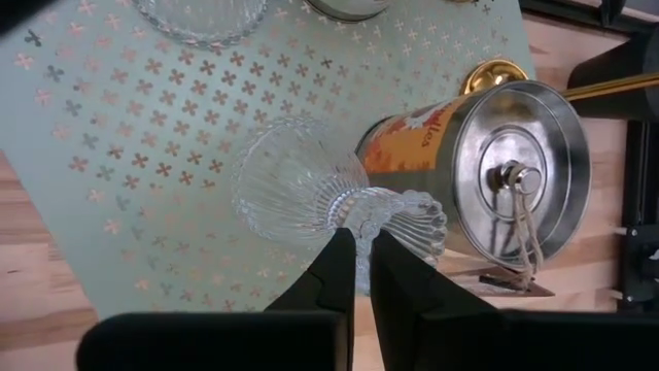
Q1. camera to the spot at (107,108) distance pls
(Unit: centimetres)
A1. Approx. 15.3 centimetres

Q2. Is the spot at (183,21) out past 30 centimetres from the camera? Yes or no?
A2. No

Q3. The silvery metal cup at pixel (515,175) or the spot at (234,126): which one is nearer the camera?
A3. The silvery metal cup at pixel (515,175)

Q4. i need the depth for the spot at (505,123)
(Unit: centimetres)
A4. Approx. 13.1 centimetres

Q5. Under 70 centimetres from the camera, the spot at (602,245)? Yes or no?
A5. Yes

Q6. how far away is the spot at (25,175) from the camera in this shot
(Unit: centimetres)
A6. Approx. 14.3 centimetres

